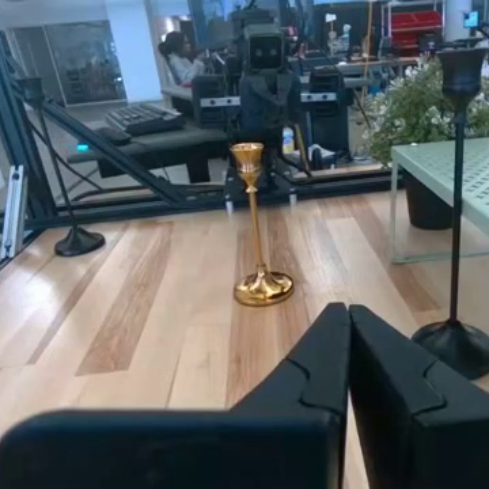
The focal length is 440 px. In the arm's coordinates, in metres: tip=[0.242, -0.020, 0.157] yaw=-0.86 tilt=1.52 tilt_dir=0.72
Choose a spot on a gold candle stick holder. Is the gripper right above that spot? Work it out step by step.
Gold candle stick holder: pixel (265, 287)
Spot straight below the gripper: below the image
Gap right in the image ≈ -0.067 m
Gap up in the image ≈ 0.323 m
Image right, in the arm's axes = (cos(yaw), sin(yaw)) = (cos(-0.86), sin(-0.86)) = (0.652, -0.758)
Image up, in the arm's axes = (-sin(yaw), cos(yaw)) = (0.758, 0.652)
Move = gap right × image right + gap up × image up = -0.067 × (0.652, -0.758) + 0.323 × (0.758, 0.652) = (0.201, 0.261) m
New position = tip + move = (0.242, -0.020) + (0.201, 0.261) = (0.443, 0.241) m
Length of the move = √(0.201² + 0.261²) = 0.329 m
Lined up (within 0.02 m)? 0.329 ≥ 0.02, so no
